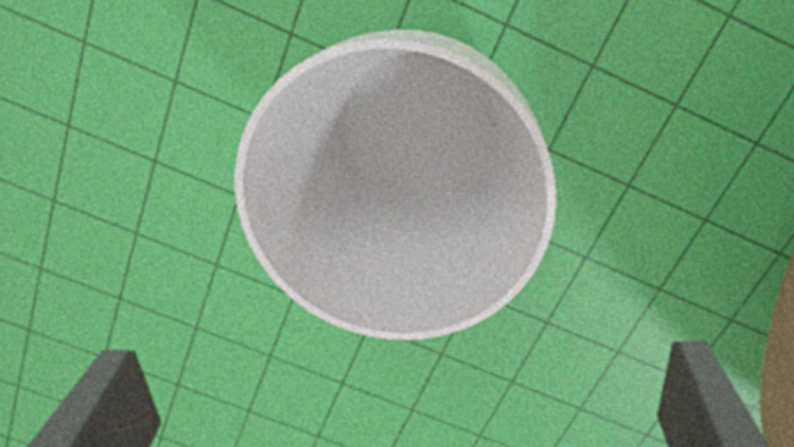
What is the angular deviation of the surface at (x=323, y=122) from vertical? Around 18 deg.
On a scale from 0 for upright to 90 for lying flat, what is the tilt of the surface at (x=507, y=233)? Around 8 deg.
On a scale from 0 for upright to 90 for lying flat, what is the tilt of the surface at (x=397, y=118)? Around 90 deg.
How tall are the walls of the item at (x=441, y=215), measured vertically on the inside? Around 6 cm.
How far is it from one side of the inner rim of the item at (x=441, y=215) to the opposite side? Around 7 cm.
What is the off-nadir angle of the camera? Around 25 deg.
